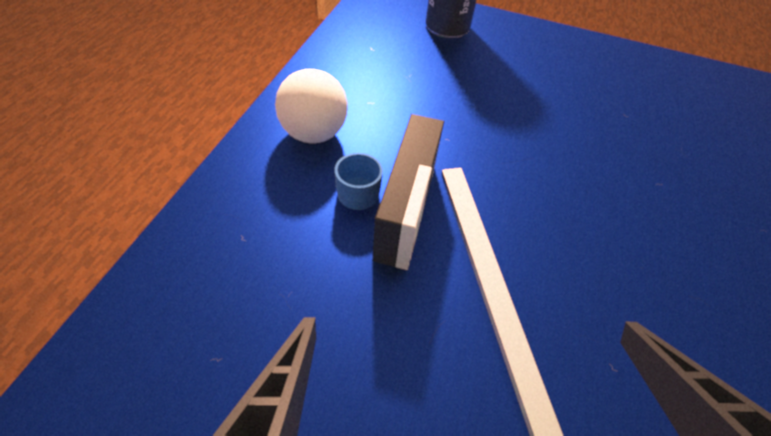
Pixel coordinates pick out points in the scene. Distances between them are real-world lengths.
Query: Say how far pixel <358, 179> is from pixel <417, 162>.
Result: 7.1 cm
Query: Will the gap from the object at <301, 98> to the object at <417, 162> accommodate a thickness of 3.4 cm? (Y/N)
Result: Y
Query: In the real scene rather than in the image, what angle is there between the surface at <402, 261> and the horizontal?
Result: 90°
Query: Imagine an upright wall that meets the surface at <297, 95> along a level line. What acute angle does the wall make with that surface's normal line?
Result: 37°
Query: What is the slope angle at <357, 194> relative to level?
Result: 89°
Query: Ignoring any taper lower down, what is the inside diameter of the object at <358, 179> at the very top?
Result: 3.3 cm
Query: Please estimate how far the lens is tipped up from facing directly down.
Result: 37°
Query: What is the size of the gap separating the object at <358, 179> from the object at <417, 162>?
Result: 1.0 cm
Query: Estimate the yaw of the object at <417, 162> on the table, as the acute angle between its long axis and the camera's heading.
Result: 10°
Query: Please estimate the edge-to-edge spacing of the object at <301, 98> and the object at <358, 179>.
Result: 3.2 cm
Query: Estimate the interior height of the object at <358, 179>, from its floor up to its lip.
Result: 2.6 cm
